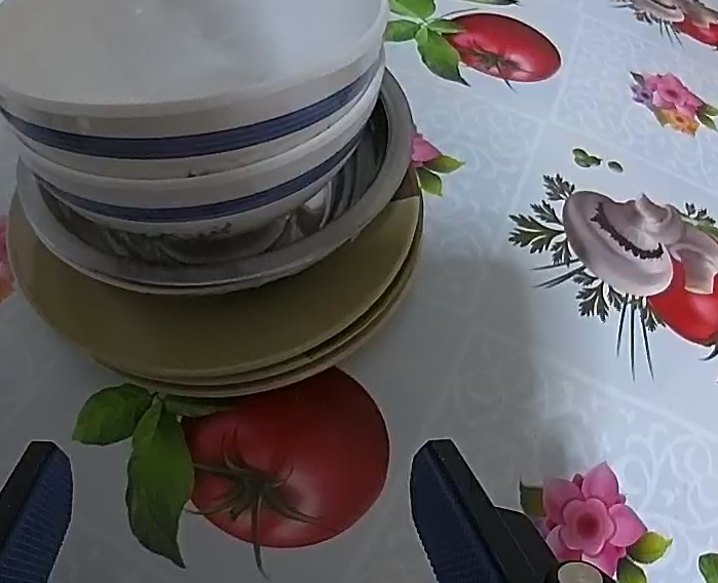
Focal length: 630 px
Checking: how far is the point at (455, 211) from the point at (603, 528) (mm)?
135
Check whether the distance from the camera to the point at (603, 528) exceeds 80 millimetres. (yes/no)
yes
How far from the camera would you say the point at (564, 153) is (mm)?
281
